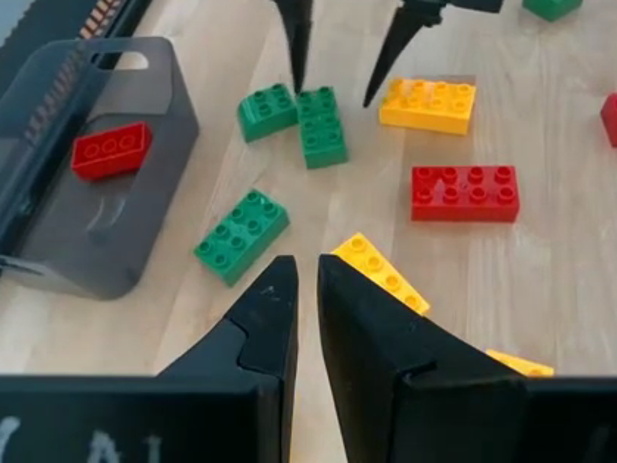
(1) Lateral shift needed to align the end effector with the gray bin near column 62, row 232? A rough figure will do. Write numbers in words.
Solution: Seventeen centimetres left.
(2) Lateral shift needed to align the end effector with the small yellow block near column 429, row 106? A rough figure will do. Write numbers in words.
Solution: Eleven centimetres right.
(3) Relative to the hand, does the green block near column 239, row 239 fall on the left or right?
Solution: Left.
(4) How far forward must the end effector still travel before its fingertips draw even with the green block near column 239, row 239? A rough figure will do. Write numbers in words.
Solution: Twenty centimetres.
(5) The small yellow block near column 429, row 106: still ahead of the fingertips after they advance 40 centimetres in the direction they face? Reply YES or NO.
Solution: NO.
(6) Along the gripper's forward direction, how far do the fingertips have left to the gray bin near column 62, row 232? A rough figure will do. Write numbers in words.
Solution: Twenty-six centimetres.
